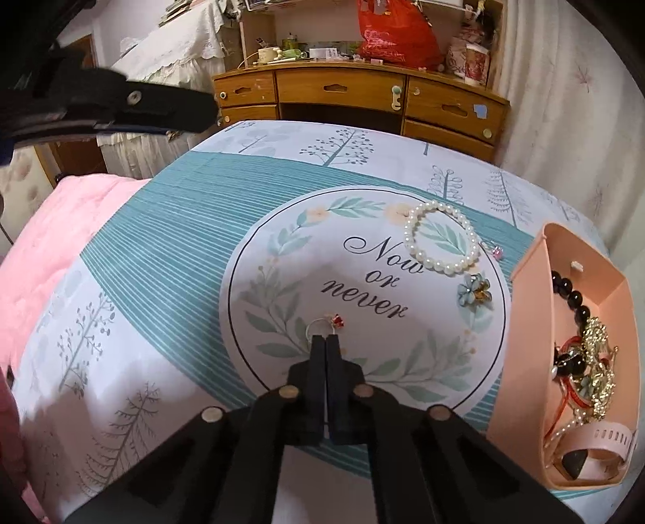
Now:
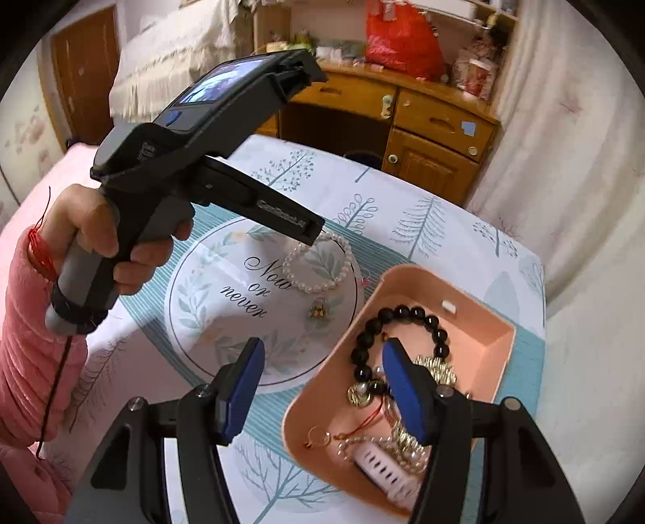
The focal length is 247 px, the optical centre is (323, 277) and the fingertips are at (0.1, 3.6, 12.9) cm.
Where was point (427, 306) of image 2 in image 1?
[557, 269]
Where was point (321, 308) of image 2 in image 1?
[478, 289]
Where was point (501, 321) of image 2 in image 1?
[617, 272]
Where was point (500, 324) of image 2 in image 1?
[616, 275]
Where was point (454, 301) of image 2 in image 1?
[583, 259]
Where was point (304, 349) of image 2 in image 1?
[474, 348]
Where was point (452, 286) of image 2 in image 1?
[584, 242]
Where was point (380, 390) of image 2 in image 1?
[569, 368]
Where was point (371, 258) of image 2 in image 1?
[485, 228]
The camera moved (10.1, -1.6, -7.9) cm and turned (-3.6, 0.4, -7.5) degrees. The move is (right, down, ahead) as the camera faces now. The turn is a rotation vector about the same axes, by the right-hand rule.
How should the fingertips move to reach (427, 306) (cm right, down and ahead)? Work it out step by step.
Match in image 1: (557, 269)
Lens distortion: too large to triangulate
Depth by eye ≈ 22.4 cm
Right of the camera ≈ 10.0 cm
Down from the camera ≈ 2.8 cm
From the fingertips = (right, down, depth) - fingertips = (10.0, 2.8, 22.4) - (0.1, 3.6, 12.9) = (9.9, -0.8, 9.5) cm
Is that point where the fingertips would close? no
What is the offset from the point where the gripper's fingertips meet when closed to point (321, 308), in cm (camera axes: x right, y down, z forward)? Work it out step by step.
Match in image 1: (478, 289)
Lens distortion: too large to triangulate
Depth by eye ≈ 22.5 cm
Right of the camera = (x - centre x) × depth / focal length = (321 - 323) × 22.5 / 247 = -0.2 cm
Down from the camera = (y - centre y) × depth / focal length = (308 - 277) × 22.5 / 247 = 2.8 cm
From the fingertips = (right, down, depth) - fingertips = (-0.2, 2.8, 22.5) - (0.1, 3.6, 12.9) = (-0.3, -0.8, 9.6) cm
Is that point where the fingertips would close? no
